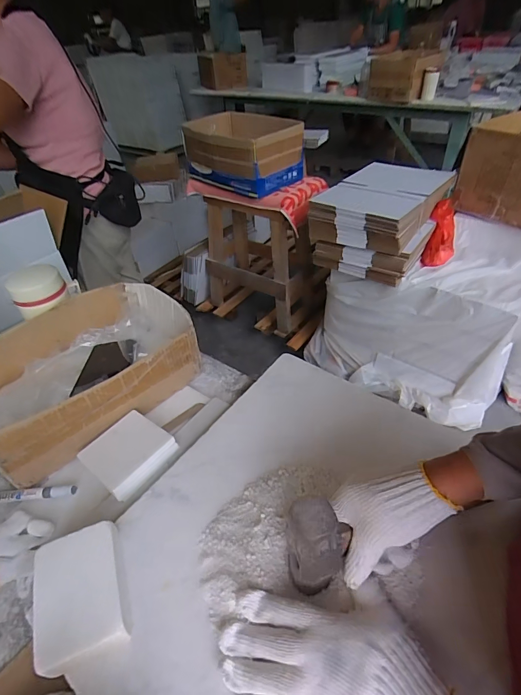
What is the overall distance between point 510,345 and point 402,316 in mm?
431

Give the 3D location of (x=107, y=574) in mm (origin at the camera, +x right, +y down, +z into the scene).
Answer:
(-152, 226, 370)

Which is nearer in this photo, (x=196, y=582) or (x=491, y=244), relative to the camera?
(x=196, y=582)

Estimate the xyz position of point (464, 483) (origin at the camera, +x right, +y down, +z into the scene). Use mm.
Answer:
(172, 115, 315)

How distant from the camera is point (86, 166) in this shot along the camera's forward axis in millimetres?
1071

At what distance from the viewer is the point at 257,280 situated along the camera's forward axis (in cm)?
159.6

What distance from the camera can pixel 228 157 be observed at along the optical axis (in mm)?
1327

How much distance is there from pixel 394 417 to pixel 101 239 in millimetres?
1047

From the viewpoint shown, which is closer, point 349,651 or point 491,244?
point 349,651

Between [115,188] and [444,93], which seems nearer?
[115,188]

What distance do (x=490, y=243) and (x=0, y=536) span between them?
147.5 cm

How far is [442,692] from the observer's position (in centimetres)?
27.7

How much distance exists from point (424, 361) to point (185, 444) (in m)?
1.086

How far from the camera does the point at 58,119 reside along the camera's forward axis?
0.966m

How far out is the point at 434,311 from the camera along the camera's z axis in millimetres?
1212

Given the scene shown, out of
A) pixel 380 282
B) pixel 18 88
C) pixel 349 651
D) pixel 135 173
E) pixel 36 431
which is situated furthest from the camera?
pixel 135 173

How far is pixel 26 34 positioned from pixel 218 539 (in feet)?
3.880

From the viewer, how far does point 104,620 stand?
1.117ft

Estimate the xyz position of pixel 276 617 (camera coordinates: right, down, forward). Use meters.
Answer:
(0.015, 0.246, 0.339)

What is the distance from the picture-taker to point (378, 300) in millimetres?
1314

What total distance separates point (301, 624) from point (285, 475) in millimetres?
158

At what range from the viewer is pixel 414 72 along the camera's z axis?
6.912 ft

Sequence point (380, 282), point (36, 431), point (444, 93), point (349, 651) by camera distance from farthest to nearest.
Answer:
point (444, 93) → point (380, 282) → point (36, 431) → point (349, 651)
